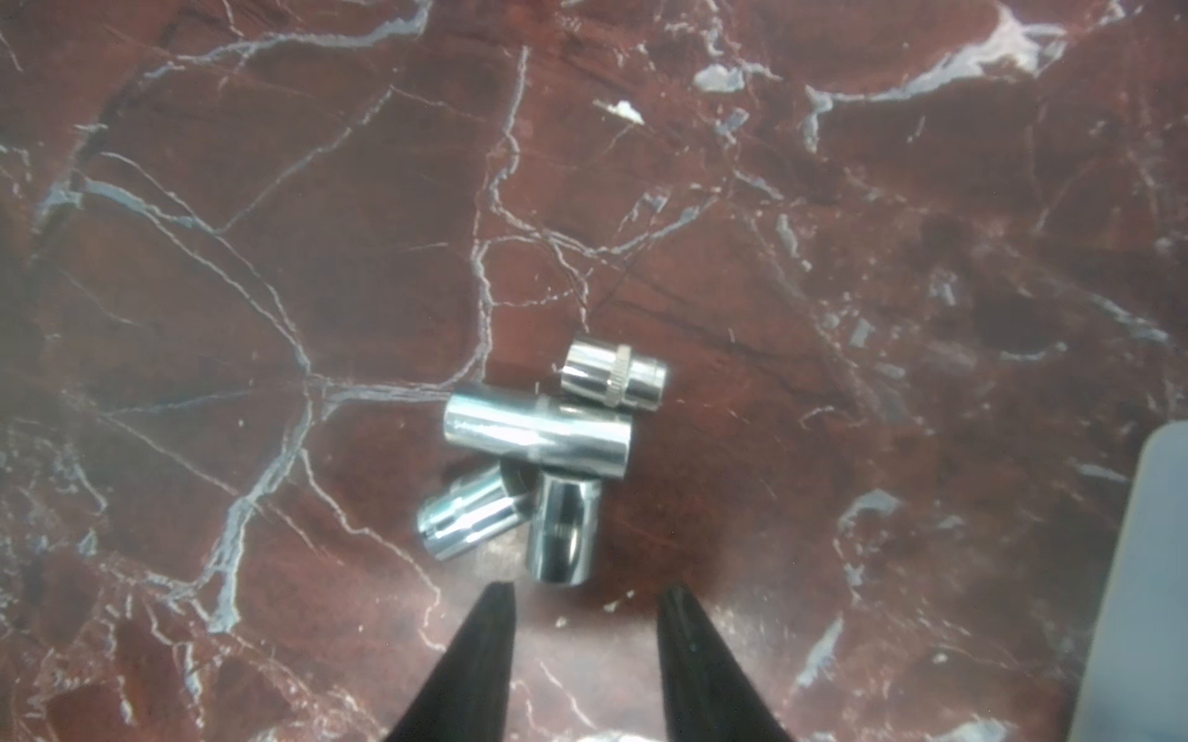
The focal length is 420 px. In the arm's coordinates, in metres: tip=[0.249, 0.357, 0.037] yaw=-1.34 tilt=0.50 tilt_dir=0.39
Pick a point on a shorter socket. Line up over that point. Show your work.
Shorter socket: at (563, 529)
Where the gripper would land: (589, 577)
Offset right in the image: about -0.007 m
Offset up in the image: about 0.012 m
Image right, in the arm's axes = (cos(yaw), sin(yaw)) = (cos(-1.34), sin(-1.34)) = (0.229, -0.973)
Image up, in the arm's axes = (-sin(yaw), cos(yaw)) = (0.973, 0.229)
Move = offset right * image right + offset up * image up = -0.007 * (0.229, -0.973) + 0.012 * (0.973, 0.229) = (0.010, 0.010) m
Goal = tip + move = (0.249, 0.357) + (0.010, 0.010) = (0.259, 0.367) m
Length of the move = sqrt(0.010^2 + 0.010^2) = 0.014 m
Lined up to begin with (within 0.02 m)? 0.014 < 0.02, so yes
